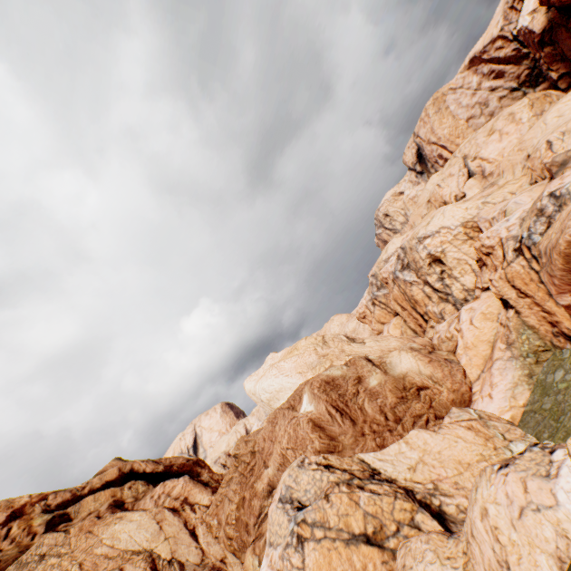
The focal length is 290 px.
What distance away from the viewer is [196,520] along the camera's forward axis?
23510 millimetres

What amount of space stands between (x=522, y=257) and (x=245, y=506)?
27.6 m

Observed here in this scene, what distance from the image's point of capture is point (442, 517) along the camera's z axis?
53.6 ft

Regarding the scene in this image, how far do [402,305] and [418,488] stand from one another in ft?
119

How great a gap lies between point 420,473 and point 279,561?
10058 millimetres

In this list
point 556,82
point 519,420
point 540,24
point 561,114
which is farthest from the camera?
point 556,82

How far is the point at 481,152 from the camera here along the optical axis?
47859mm

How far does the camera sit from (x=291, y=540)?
15746 mm

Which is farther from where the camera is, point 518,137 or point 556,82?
point 556,82

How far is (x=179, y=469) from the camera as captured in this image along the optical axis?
1291 inches

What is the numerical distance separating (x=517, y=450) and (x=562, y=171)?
23.1 metres

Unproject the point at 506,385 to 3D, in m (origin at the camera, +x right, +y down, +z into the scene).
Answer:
(17.26, 7.85, 22.71)

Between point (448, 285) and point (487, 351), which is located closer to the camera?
point (487, 351)

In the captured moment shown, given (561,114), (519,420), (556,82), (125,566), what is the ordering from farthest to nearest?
1. (556,82)
2. (561,114)
3. (519,420)
4. (125,566)

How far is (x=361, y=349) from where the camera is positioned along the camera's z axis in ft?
114

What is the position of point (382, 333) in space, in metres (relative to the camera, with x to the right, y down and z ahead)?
(21.30, 10.55, 63.99)

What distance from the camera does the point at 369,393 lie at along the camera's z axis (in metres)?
24.0

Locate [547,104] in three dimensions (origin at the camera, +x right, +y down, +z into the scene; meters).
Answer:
(36.82, -25.33, 40.81)

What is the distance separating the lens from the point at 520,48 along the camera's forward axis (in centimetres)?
5770

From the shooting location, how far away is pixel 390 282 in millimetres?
54336

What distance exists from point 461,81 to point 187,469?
3922 inches

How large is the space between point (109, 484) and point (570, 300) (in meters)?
37.5

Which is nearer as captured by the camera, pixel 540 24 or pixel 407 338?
pixel 407 338
